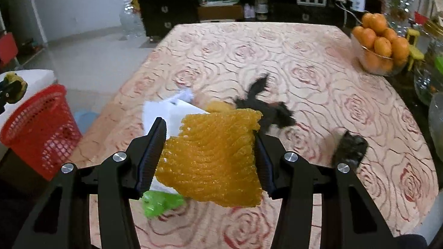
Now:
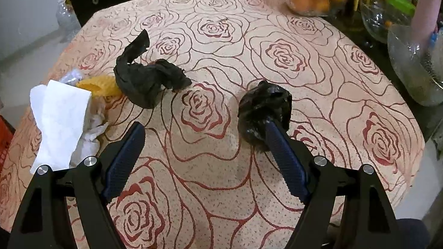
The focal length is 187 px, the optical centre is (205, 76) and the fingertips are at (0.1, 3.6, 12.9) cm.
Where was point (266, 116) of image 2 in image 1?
[353, 157]
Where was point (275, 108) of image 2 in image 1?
[359, 153]
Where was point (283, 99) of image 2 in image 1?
[364, 147]
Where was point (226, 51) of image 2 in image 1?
[315, 98]
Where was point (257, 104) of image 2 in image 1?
[350, 149]
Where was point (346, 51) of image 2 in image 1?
[399, 111]
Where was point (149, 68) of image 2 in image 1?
[274, 108]
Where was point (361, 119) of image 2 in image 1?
[400, 167]
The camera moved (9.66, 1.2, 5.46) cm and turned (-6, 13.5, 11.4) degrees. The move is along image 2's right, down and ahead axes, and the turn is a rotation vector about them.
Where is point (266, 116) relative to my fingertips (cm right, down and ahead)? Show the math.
In image 1: (353, 157)
Lens distortion: too large to triangulate
Estimated depth ~ 14.1 cm
Right of the camera ~ 4.8 cm
Down from the camera ~ 3.2 cm
Offset = (right, down, depth) - fingertips = (4.8, 3.2, 14.1) - (0.1, 3.6, 12.9) = (4.7, -0.4, 1.2) cm
Would the fingertips close on that exact spot? maybe
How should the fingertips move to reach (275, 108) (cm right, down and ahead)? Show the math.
In image 1: (359, 153)
Lens distortion: too large to triangulate
Estimated depth ~ 14.1 cm
Right of the camera ~ 5.6 cm
Down from the camera ~ 2.6 cm
Offset = (right, down, depth) - fingertips = (5.6, 2.6, 14.1) - (0.1, 3.6, 12.9) = (5.5, -1.0, 1.2) cm
Would the fingertips close on that exact spot? no
